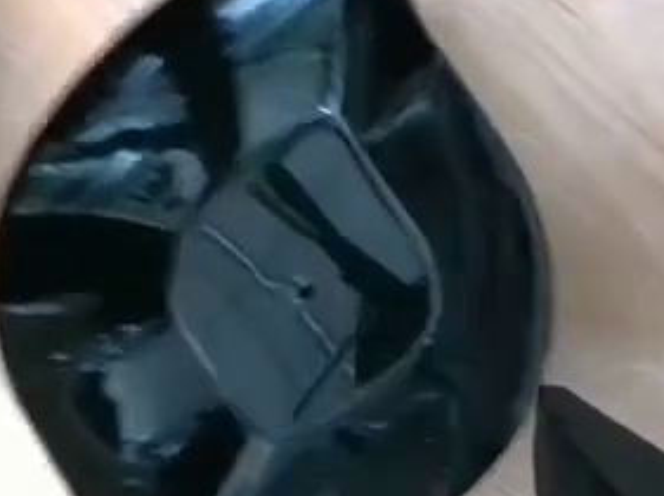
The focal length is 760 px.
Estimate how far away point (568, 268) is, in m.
0.119
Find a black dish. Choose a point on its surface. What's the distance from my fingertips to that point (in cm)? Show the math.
Where the fingertips would meet: at (484, 418), depth ≈ 10.9 cm
Black dish: at (272, 258), depth ≈ 10.1 cm
Ahead = object depth - fingertip depth = 10.1 - 10.9 = -0.8 cm
Right of the fingertips ≈ -2.9 cm
Down from the fingertips ≈ -2.2 cm
Distance = √(ahead² + right² + down²) = √((-0.8)² + (-2.9)² + (-2.2)²) = 3.7 cm
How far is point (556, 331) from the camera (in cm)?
12.0
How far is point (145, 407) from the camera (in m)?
0.106
